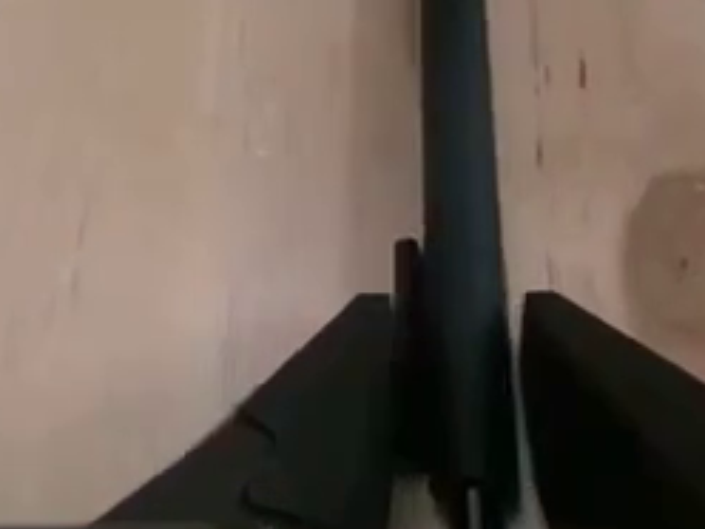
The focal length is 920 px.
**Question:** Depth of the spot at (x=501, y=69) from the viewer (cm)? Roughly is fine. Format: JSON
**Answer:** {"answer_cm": 10}

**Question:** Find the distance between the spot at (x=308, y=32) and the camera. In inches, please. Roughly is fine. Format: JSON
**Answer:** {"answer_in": 4}

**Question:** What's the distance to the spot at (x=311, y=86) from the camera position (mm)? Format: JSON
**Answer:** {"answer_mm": 105}

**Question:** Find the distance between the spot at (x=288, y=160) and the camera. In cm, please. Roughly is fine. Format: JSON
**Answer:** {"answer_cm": 10}

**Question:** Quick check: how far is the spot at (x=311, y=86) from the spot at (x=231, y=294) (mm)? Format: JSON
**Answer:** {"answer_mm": 27}

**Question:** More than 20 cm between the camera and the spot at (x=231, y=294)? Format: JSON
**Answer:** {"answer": false}

